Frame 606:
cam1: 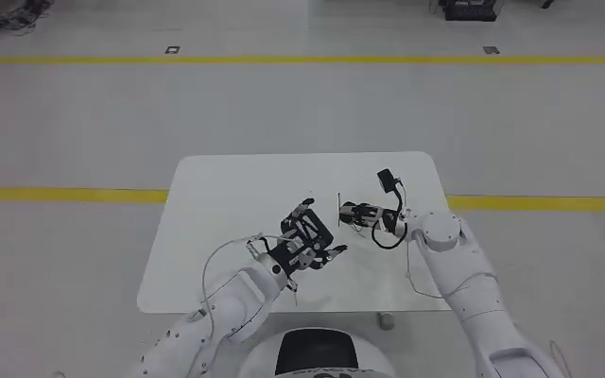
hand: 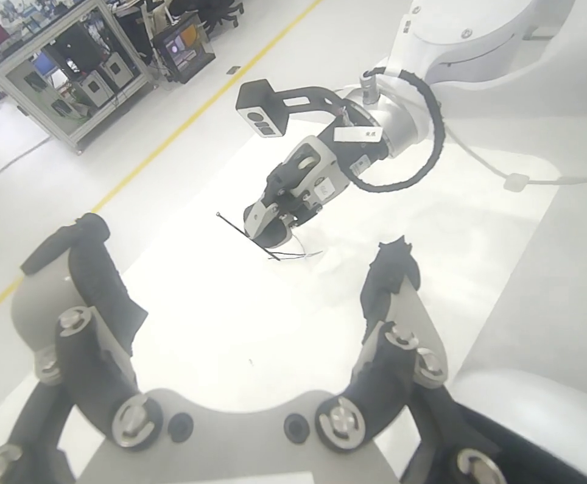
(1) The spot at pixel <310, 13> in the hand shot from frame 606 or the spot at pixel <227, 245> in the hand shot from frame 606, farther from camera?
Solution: the spot at pixel <310, 13> in the hand shot from frame 606
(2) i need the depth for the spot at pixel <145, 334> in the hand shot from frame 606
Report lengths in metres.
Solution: around 0.5 m
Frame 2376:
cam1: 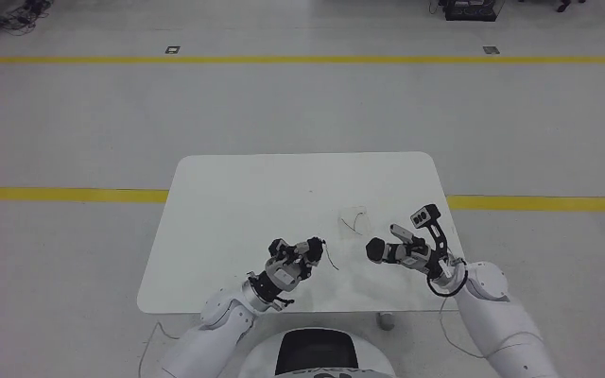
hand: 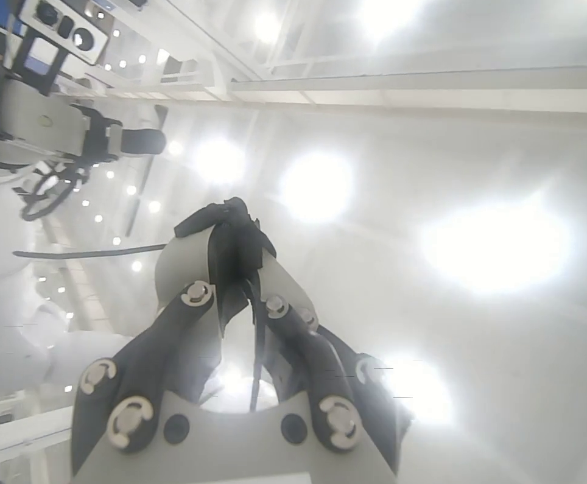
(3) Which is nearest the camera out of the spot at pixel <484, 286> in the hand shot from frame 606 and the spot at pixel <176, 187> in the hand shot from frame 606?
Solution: the spot at pixel <484, 286> in the hand shot from frame 606
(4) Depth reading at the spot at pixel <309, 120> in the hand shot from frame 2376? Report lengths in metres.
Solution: around 5.5 m
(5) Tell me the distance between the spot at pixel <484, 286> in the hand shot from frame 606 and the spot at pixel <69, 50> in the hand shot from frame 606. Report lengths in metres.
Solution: around 3.7 m
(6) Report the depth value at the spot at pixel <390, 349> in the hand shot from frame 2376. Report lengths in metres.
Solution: around 5.2 m
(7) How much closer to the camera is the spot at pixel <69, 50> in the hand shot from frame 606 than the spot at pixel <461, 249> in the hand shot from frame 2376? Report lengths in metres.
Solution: 2.7 m
